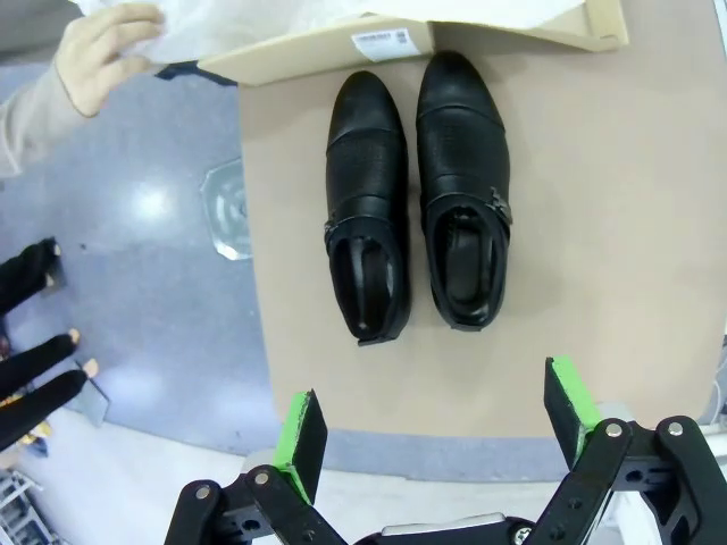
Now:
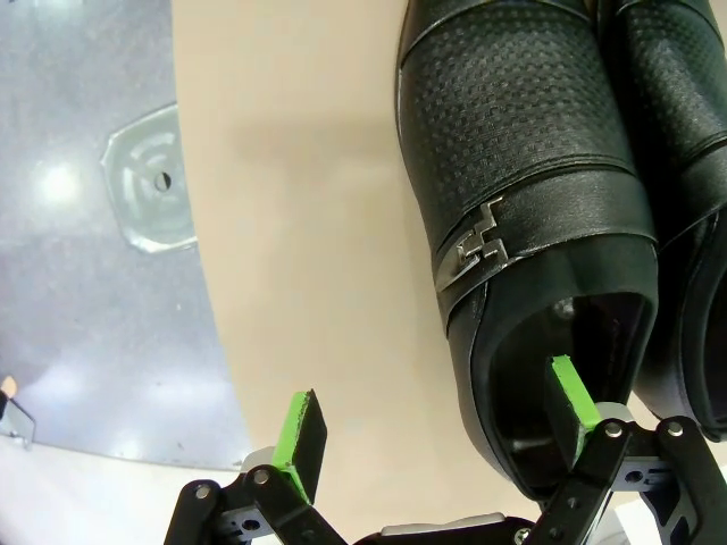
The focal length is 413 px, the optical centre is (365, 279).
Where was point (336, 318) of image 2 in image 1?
[308, 266]
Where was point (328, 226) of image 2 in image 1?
[305, 223]
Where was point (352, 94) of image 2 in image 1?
[315, 167]
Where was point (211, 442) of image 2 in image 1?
[264, 433]
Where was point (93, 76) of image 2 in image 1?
[193, 119]
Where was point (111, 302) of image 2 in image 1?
[195, 304]
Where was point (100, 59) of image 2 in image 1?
[199, 106]
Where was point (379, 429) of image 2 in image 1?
[329, 331]
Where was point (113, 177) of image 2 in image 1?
[208, 202]
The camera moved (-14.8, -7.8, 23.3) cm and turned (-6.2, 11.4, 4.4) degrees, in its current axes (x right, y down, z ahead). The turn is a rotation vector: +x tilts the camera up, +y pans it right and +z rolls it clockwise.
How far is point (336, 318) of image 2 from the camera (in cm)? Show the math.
Match in image 1: (308, 266)
Lens distortion: small
Without the rotation = (308, 266) rotated by (6.2, -11.4, -4.4) degrees = (217, 227)
Disparity in x = 217 - 336 = -119 px
Pixels from centre = 217 - 365 = -148 px
Depth = (focal length * move right - pixels from centre * move ahead) / disparity = (413 * (-14.8) - (-148) * 23.3) / (-119) = (-6112.4 - (-3448.4)) / (-119) = -2664 / (-119) = 22.4 cm
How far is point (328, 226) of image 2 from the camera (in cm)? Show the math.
Match in image 1: (305, 223)
Lens distortion: small
Without the rotation = (305, 223) rotated by (6.2, -11.4, -4.4) degrees = (209, 181)
Disparity in x = 209 - 328 = -119 px
Pixels from centre = 209 - 365 = -156 px
Depth = (focal length * move right - pixels from centre * move ahead) / disparity = (413 * (-14.8) - (-156) * 23.3) / (-119) = (-6112.4 - (-3634.8)) / (-119) = -2477.6 / (-119) = 20.8 cm
